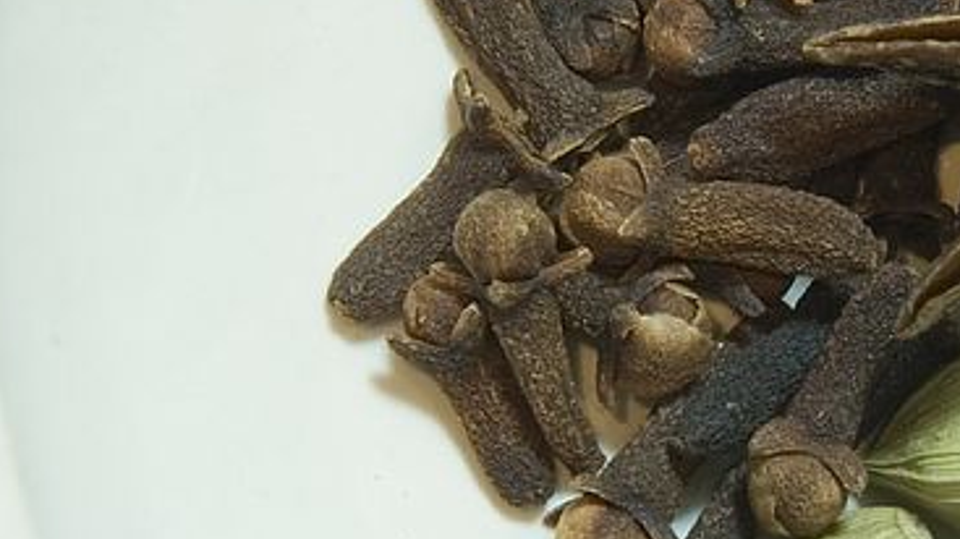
The camera is separated from the clove bud at [710, 221] by 136 millimeters.
The length of the clove bud at [710, 221] is about 13 millimeters.
